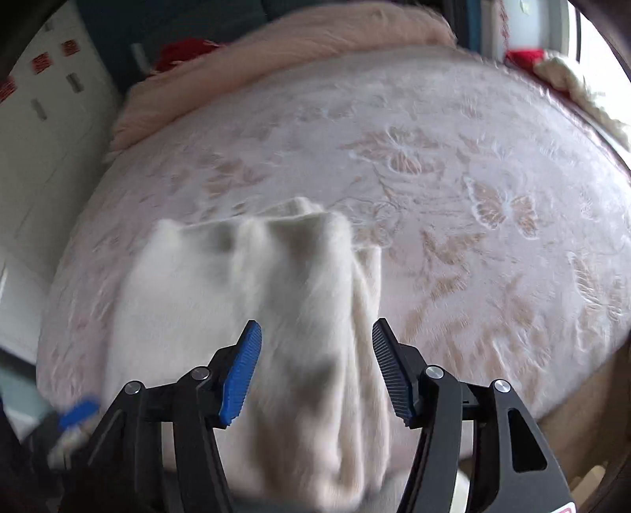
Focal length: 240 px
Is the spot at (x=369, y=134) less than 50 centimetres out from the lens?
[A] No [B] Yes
[B]
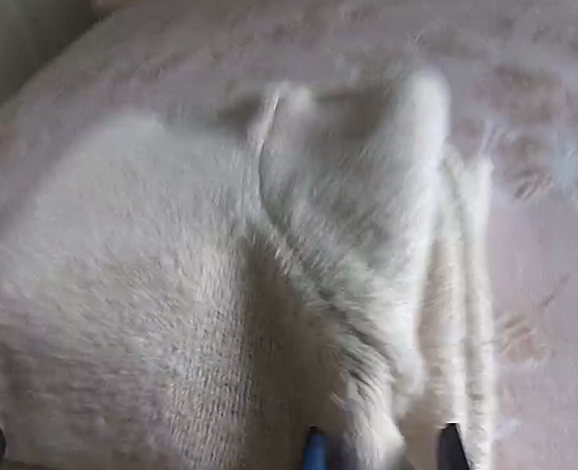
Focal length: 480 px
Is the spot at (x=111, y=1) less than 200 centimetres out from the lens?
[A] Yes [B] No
[A]
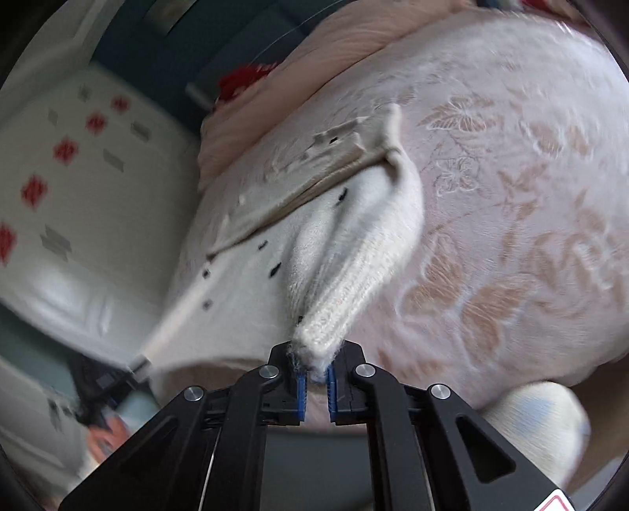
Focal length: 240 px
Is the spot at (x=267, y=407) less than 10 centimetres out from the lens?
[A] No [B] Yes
[B]
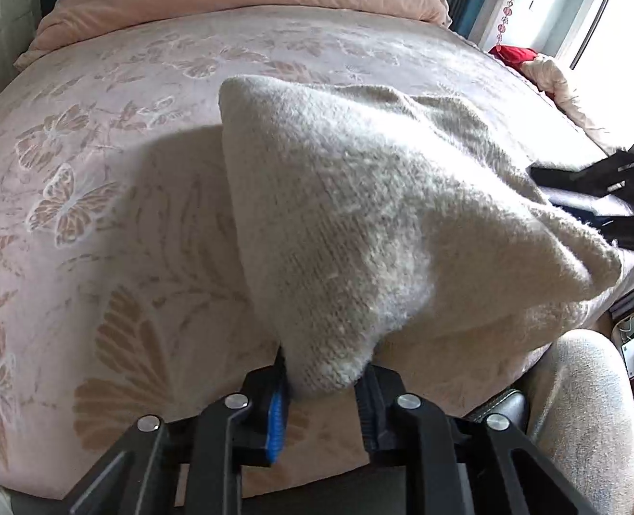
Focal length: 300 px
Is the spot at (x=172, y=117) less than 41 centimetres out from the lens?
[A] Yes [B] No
[A]
